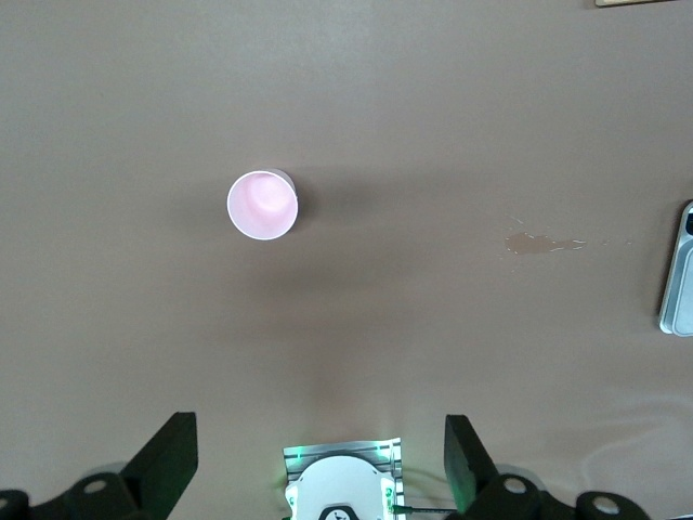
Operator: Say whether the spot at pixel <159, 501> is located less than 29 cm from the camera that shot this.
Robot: yes
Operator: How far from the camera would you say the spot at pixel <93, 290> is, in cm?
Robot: ~57.3 cm
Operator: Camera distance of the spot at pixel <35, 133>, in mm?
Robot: ~492 mm
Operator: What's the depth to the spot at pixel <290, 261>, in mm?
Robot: ~572 mm
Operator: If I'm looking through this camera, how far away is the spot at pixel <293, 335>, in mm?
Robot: ~616 mm
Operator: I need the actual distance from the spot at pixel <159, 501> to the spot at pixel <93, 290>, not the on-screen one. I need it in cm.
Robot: ~54.2 cm
